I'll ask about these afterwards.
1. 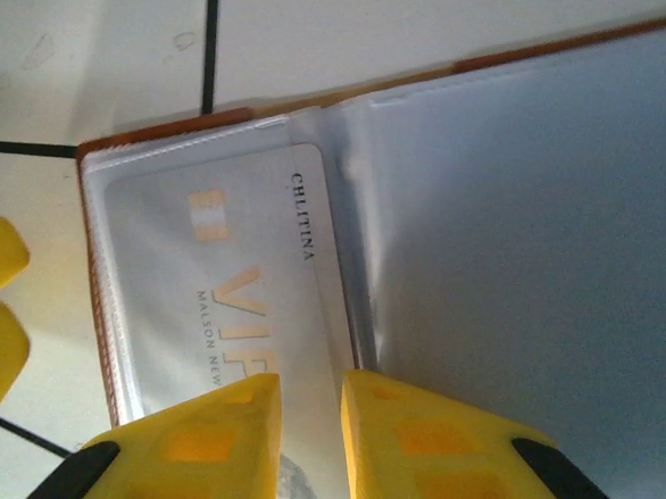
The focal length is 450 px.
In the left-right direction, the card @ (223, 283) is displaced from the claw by 0.020 m to the left.
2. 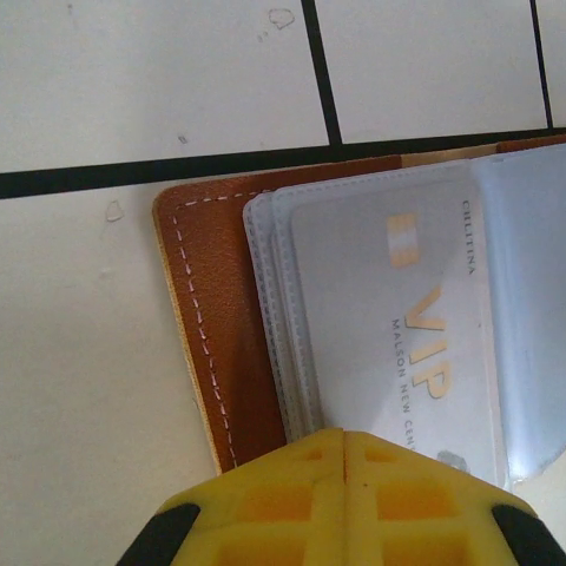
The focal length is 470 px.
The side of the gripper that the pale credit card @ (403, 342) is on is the right.
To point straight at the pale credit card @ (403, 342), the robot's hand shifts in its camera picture up.
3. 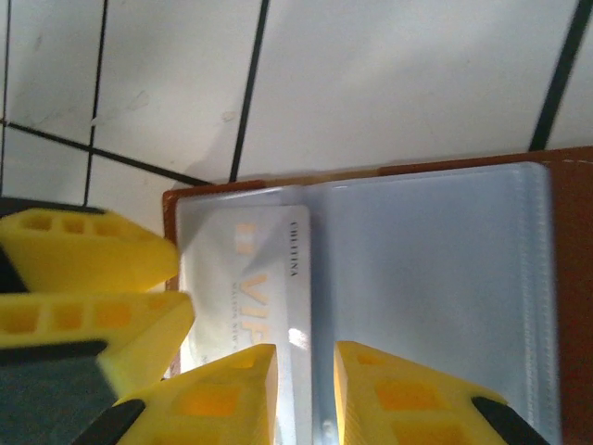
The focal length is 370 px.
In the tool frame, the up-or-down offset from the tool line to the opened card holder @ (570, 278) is 0.019 m up.
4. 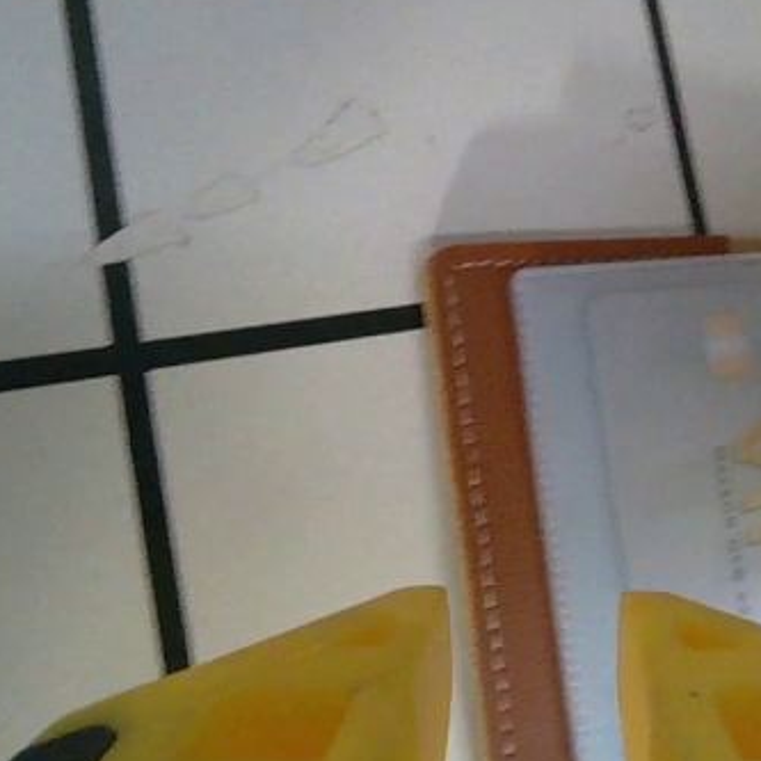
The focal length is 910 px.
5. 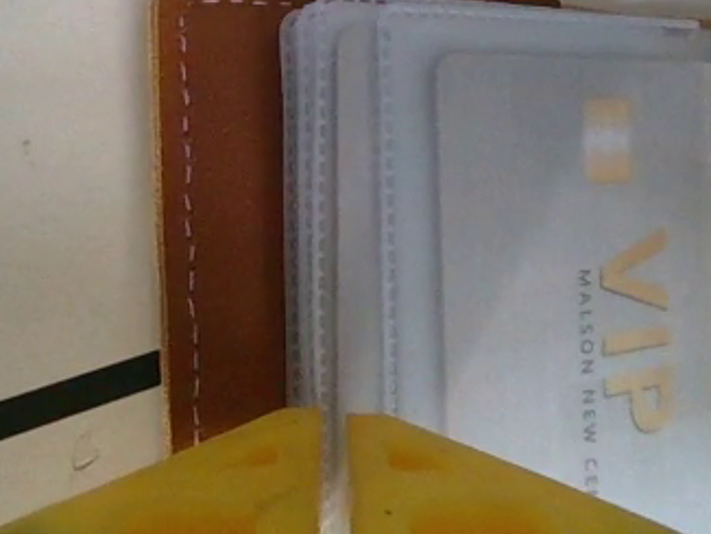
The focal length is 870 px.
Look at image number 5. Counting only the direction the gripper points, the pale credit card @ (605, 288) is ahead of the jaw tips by 0.022 m.
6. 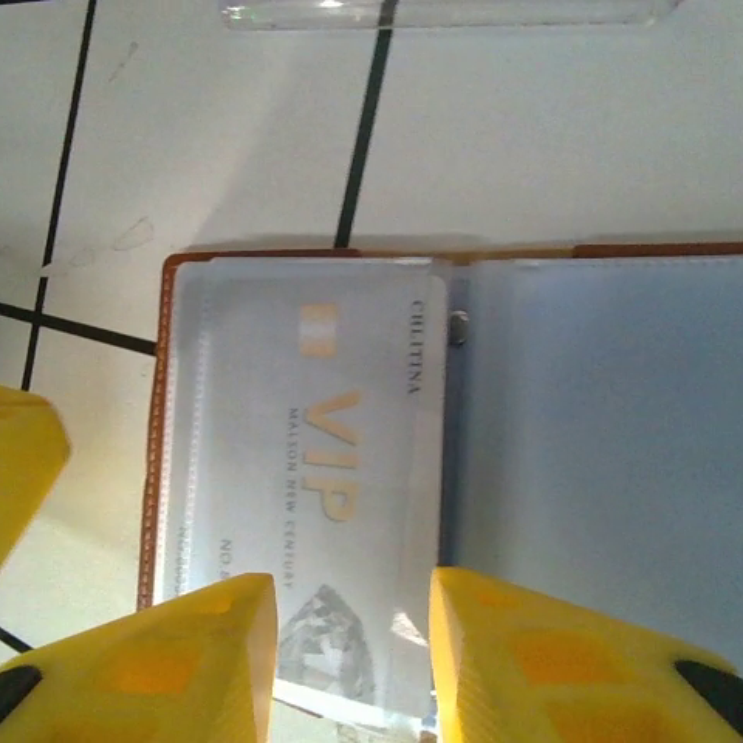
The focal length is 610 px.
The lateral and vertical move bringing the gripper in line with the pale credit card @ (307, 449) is 0.008 m to the left and 0.002 m up.
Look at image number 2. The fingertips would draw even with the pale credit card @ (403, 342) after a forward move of 0.018 m.
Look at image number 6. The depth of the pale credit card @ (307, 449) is 0.127 m.
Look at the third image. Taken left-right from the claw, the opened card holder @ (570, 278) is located 0.069 m to the right.
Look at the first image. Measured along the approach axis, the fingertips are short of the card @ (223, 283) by 0.019 m.
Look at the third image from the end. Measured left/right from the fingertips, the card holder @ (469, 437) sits 0.009 m to the left.
